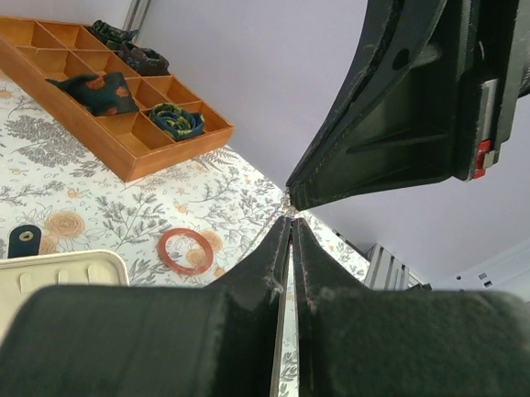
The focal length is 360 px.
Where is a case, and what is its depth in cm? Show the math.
Location: (39, 50)
Opposite edges: (19, 18), (186, 159)
Size in pixels = sqrt((186 - 19)^2 + (159 - 18)^2) = 219 px
Real size ≈ 35.8 cm
Distance = focal length * real size / size in pixels = 360 * 35.8 / 219 = 58.8 cm
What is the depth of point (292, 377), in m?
0.428
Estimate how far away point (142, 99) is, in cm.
65.6
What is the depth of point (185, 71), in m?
0.799
